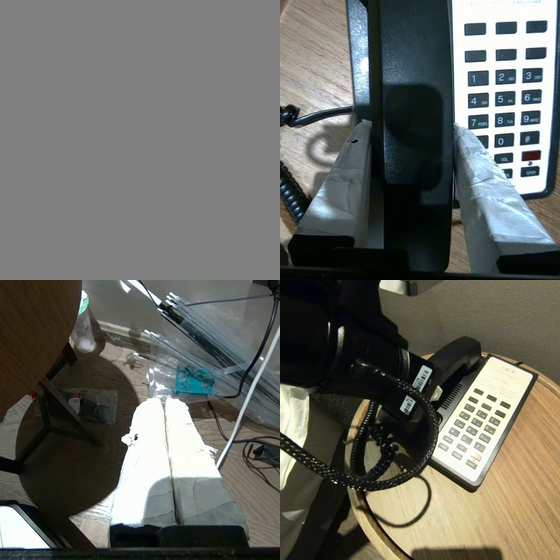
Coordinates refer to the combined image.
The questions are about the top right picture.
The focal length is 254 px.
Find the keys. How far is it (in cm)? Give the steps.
Location: (504, 97)
Endpoints: (495, 99), (515, 99)
Apparent size = 515 - 495 = 20 px
True size ≈ 1.5 cm
Distance = focal length * true size / apparent size = 254 * 1.5 / 20 = 19.1 cm
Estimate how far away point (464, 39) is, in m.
0.18
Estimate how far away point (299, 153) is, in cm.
22.2
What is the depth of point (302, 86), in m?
0.22
